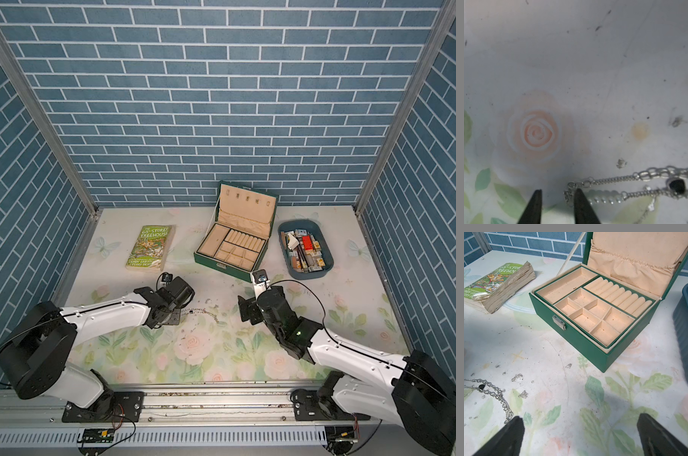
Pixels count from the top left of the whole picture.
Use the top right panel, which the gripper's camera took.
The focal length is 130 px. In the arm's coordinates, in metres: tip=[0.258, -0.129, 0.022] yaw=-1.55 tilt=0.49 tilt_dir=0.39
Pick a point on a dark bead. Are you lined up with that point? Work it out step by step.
Dark bead: at (676, 186)
Spot straight below the gripper: (560, 183)
Offset right in the image ≈ 0.084 m
Offset up in the image ≈ 0.006 m (measured in the arm's xy plane; from this camera angle, the point appears below the landing spot)
Image right, in the arm's axes = (cos(yaw), sin(yaw)) = (cos(-1.55), sin(-1.55)) = (0.021, -1.000)
Image up, in the arm's axes = (-sin(yaw), cos(yaw)) = (1.000, 0.021)
Move = offset right × image right + offset up × image up = 0.084 × (0.021, -1.000) + 0.006 × (1.000, 0.021) = (0.008, -0.084) m
New position = tip + move = (0.258, -0.129) + (0.008, -0.084) = (0.266, -0.213) m
Distance to move = √(0.008² + (-0.084)²) = 0.084 m
Lined up (within 0.02 m)? 0.084 ≥ 0.02, so no
